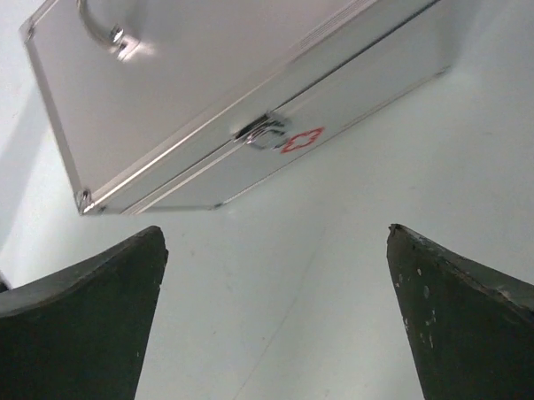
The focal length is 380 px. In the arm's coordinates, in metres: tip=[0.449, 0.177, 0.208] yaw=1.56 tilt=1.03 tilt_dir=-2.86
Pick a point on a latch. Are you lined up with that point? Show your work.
Latch: pixel (266, 134)
Going straight down, the gripper lands at: (372, 225)
Gap right in the picture ~ -0.043 m
Gap up in the picture ~ 0.059 m
Picture right, in the arm's axes = (cos(yaw), sin(yaw)) = (cos(1.56), sin(1.56)) = (0.011, 1.000)
Picture up, in the arm's axes = (-sin(yaw), cos(yaw)) = (-1.000, 0.011)
Move = gap right * picture right + gap up * picture up = -0.043 * (0.011, 1.000) + 0.059 * (-1.000, 0.011) = (-0.059, -0.042) m
New position = tip + move = (0.449, 0.177) + (-0.059, -0.042) = (0.390, 0.135) m
Length of the move = sqrt((-0.059)**2 + (-0.042)**2) = 0.072 m
Lined up (within 0.02 m)? 0.072 >= 0.02, so no
